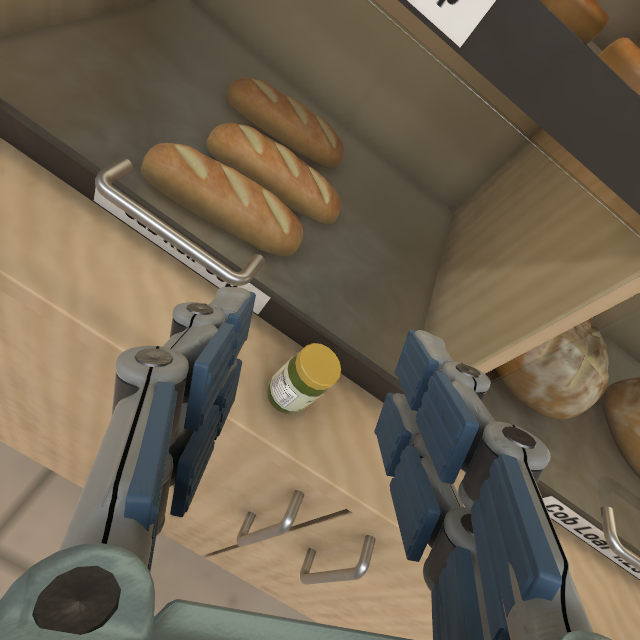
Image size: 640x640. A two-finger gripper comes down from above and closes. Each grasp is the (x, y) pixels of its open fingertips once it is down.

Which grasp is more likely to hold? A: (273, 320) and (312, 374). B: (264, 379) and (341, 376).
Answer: B

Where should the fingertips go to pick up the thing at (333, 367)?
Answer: [[282, 351], [327, 404]]

